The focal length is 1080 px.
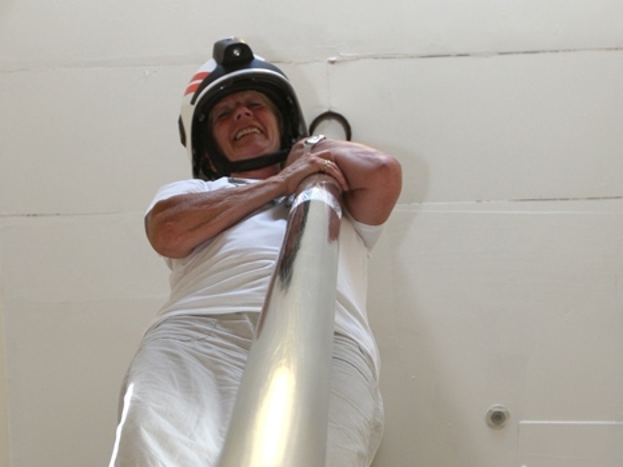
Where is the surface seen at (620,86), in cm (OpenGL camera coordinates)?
(107, 51, -370)

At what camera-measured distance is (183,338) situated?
2.46 meters

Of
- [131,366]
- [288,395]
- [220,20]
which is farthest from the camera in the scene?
[220,20]

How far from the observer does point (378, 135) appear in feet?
12.4

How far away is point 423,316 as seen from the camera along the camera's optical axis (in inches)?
151

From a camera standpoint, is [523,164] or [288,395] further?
[523,164]

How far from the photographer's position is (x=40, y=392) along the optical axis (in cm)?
387

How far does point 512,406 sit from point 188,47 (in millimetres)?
1713

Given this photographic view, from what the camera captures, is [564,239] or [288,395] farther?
[564,239]

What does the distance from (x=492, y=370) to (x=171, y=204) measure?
61.0 inches

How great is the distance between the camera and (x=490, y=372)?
151 inches

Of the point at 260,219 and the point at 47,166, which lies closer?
the point at 260,219

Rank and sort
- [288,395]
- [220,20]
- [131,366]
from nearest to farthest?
[288,395], [131,366], [220,20]

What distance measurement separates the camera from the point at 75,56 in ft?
12.4

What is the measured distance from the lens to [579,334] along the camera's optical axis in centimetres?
382

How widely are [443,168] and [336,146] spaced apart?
1.04m

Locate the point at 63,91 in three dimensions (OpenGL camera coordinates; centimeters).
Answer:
(-87, 50, -378)

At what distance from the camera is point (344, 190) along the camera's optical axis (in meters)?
2.71

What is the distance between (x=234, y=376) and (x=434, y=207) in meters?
1.62

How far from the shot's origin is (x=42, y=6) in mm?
3744

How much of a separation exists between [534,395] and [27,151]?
200 centimetres

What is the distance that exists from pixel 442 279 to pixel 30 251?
147 centimetres

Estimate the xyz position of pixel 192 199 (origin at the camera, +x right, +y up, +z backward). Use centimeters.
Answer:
(-31, 9, -280)
